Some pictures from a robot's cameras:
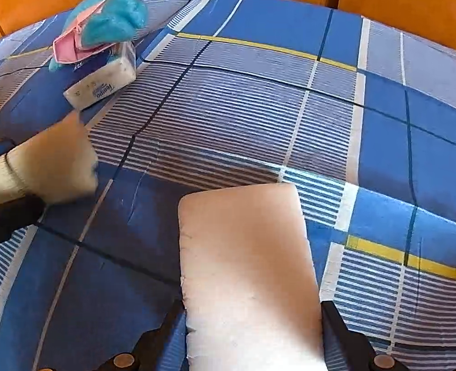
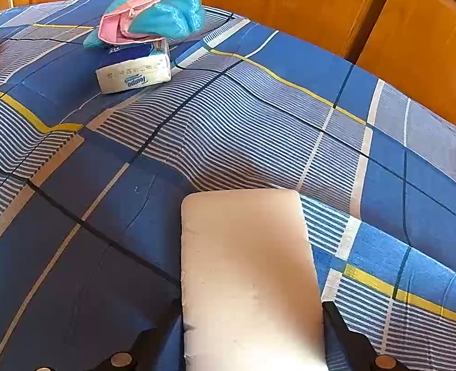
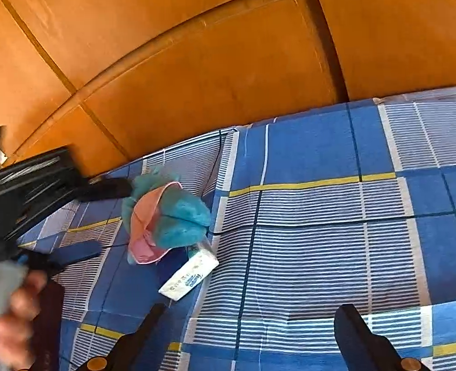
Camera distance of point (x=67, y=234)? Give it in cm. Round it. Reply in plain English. 43 cm.
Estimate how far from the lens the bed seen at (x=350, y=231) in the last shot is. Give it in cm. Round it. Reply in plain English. It's roughly 20 cm from the lens.
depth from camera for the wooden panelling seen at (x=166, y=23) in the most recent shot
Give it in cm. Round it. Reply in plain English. That's 31 cm.
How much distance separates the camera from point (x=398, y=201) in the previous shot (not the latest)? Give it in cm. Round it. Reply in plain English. Somewhere near 18 cm.
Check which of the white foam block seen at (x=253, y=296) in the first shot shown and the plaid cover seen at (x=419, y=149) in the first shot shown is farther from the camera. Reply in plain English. It would be the plaid cover.
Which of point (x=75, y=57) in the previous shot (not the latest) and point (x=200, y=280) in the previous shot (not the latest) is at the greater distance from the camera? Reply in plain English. Point (x=75, y=57) in the previous shot (not the latest), I'd say.
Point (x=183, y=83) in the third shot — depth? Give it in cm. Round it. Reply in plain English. Roughly 38 cm.
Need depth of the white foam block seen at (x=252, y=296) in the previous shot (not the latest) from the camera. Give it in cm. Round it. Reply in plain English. The camera is 10 cm from the white foam block seen at (x=252, y=296) in the previous shot (not the latest).
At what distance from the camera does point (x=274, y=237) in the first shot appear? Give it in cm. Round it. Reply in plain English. The depth is 11 cm.
